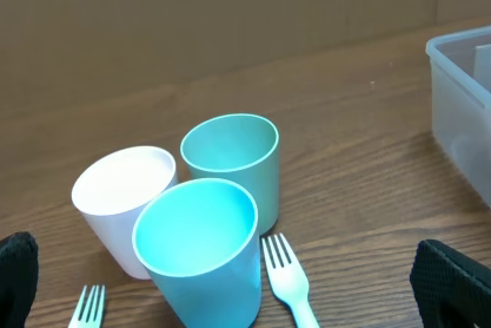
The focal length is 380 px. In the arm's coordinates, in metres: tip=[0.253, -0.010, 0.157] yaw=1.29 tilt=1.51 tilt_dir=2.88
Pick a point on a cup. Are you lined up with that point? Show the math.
Cup: at (115, 187)
Spot straight below the gripper: below the picture
Offset right in the picture ≈ -0.109 m
Offset up in the picture ≈ 0.165 m
Picture right, in the arm's axes = (cos(yaw), sin(yaw)) = (cos(1.29), sin(1.29)) = (0.277, 0.961)
Picture up, in the arm's axes = (-sin(yaw), cos(yaw)) = (-0.961, 0.277)
Move = offset right · picture right + offset up · picture up = -0.109 · (0.277, 0.961) + 0.165 · (-0.961, 0.277) = (-0.189, -0.059) m
New position = tip + move = (0.253, -0.010) + (-0.189, -0.059) = (0.064, -0.069) m
Length of the move = √((-0.189)² + (-0.059)²) = 0.198 m
Lined up (within 0.02 m)? 0.198 ≥ 0.02, so no
